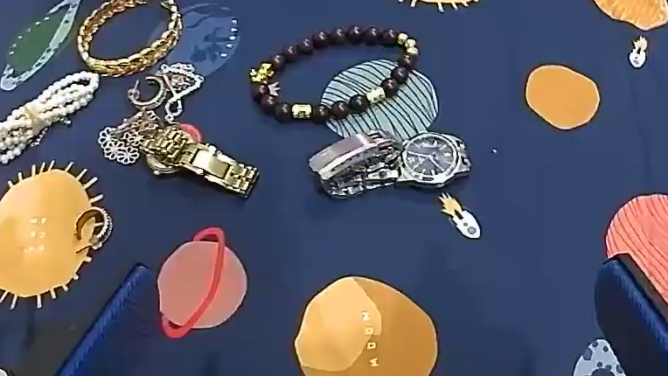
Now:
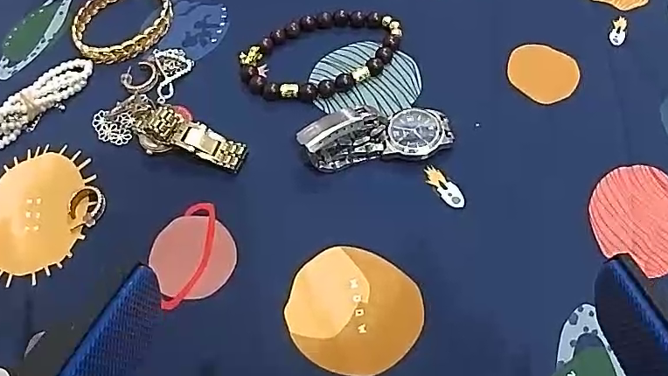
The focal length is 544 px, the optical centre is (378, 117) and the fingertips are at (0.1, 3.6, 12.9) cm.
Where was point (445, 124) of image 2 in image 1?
[461, 151]
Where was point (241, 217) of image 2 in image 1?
[251, 244]
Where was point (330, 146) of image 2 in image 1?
[343, 172]
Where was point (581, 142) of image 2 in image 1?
[599, 170]
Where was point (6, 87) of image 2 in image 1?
[10, 98]
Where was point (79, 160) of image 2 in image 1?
[85, 178]
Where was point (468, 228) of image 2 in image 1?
[483, 259]
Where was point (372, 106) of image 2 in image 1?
[386, 130]
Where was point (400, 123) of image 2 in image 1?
[416, 149]
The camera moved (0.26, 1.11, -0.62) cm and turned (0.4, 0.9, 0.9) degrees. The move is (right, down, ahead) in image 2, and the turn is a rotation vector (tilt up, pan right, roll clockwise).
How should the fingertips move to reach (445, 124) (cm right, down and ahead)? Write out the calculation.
Match in image 1: (461, 151)
Lens distortion: small
Without the rotation = (461, 151) rotated by (-0.4, -0.9, -0.9) degrees = (453, 153)
Shift in y = 153 − 124 = 29 px
Pixels from centre = 153 − 117 = 36 px
Depth = (focal length × move down − pixels from centre × move ahead) ÷ shift = (544 × 1.11 − 36 × (-0.62)) ÷ 29 = (603.84 − (-22.32)) ÷ 29 = 626.16 ÷ 29 = 21.6 cm
Right of the camera = (x − centre x) × depth ÷ focal length = (445 − 378) × 21.6 ÷ 544 = 2.7 cm
Down from the camera = (y − centre y) × depth ÷ focal length = (124 − 117) × 21.6 ÷ 544 = 0.3 cm
From the fingertips = (right, down, depth) − fingertips = (2.7, 0.3, 21.6) − (0.1, 3.6, 12.9) = (2.6, -3.3, 8.7) cm
Between the fingers? no
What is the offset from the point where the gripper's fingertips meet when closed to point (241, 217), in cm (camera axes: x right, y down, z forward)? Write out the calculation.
Match in image 1: (251, 244)
Lens distortion: small
Without the rotation = (251, 244) rotated by (-0.4, -0.9, -0.9) degrees = (244, 251)
Shift in y = 251 − 217 = 34 px
Pixels from centre = 251 − 117 = 134 px
Depth = (focal length × move down − pixels from centre × move ahead) ÷ shift = (544 × 1.11 − 134 × (-0.62)) ÷ 34 = (603.84 − (-83.08)) ÷ 34 = 686.92 ÷ 34 = 20.2 cm
Right of the camera = (x − centre x) × depth ÷ focal length = (241 − 378) × 20.2 ÷ 544 = -5.1 cm
Down from the camera = (y − centre y) × depth ÷ focal length = (217 − 117) × 20.2 ÷ 544 = 3.7 cm
From the fingertips = (right, down, depth) − fingertips = (-5.1, 3.7, 20.2) − (0.1, 3.6, 12.9) = (-5.2, 0.1, 7.3) cm
Between the fingers? no
